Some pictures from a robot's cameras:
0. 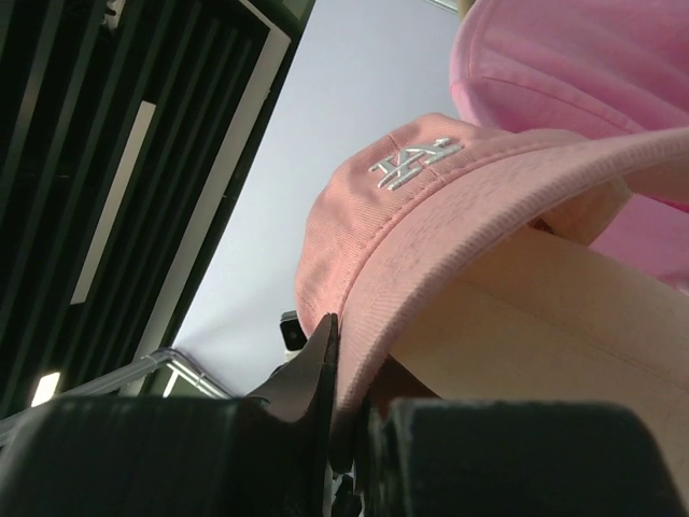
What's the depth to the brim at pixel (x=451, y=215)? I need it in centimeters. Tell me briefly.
Around 9.9 centimeters.

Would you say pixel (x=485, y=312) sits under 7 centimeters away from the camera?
No

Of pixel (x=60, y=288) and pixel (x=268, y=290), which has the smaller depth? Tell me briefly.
Pixel (x=268, y=290) is closer.

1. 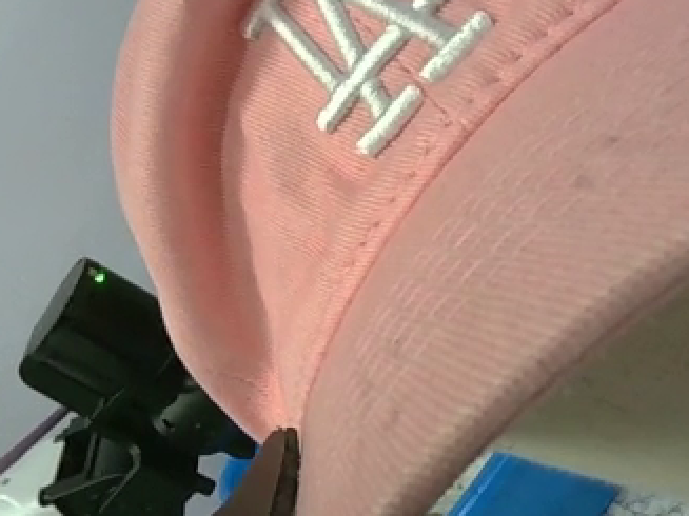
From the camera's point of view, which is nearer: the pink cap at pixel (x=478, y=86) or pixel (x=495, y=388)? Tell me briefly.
Pixel (x=495, y=388) is in front.

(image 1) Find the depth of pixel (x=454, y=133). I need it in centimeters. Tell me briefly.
It's about 11.9 centimeters away.

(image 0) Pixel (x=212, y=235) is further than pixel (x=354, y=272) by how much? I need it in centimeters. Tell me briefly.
Pixel (x=212, y=235) is farther by 261.2 centimeters.

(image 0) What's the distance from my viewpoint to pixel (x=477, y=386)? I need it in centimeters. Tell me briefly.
It's about 15.6 centimeters away.

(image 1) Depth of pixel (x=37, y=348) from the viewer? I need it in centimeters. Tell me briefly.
39.7 centimeters, roughly.

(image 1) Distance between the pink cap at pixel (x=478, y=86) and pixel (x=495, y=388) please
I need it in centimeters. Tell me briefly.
Just about 5.5 centimeters.

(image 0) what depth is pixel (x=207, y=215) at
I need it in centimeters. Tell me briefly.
Depth: 267.9 centimeters.

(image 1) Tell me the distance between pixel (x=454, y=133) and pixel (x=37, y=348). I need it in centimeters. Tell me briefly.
Straight line: 33.0 centimeters.

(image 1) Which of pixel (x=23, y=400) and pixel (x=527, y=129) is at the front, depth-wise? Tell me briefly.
Pixel (x=527, y=129).

